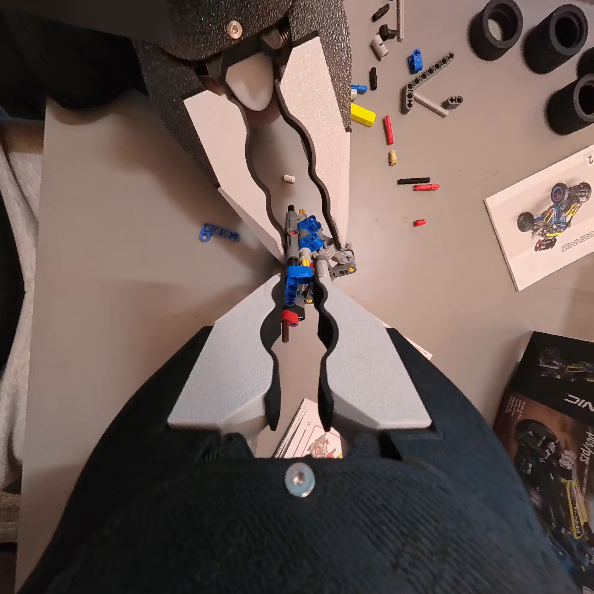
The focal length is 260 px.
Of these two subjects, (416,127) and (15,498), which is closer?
(416,127)

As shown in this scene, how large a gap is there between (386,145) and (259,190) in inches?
6.45

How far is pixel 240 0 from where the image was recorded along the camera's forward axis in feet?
0.359

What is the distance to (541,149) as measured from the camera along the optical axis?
0.263m

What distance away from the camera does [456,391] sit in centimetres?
7.1

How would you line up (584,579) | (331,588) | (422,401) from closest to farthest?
(331,588) < (422,401) < (584,579)

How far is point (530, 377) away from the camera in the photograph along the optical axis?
0.261 metres

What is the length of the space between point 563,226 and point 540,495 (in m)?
0.263

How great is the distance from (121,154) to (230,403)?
0.780 feet

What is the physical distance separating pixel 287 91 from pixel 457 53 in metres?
0.233

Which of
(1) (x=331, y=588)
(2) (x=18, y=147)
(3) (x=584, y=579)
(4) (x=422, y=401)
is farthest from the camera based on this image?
(2) (x=18, y=147)

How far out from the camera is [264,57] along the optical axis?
0.136 m

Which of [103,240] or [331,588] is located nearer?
[331,588]

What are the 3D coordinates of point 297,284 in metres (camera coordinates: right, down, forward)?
(0.000, -0.008, 0.160)

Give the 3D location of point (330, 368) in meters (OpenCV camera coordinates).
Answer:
(0.010, 0.022, 0.078)

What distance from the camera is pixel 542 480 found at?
0.226 m

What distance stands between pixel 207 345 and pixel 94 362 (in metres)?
0.201

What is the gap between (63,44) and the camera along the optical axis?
15.7 cm

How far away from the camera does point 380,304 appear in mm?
254

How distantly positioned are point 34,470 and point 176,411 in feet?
0.901

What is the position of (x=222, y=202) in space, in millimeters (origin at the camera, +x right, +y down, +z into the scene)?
(-65, -82, 226)

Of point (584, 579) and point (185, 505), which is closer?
point (185, 505)

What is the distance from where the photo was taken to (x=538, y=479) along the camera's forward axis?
0.752 ft
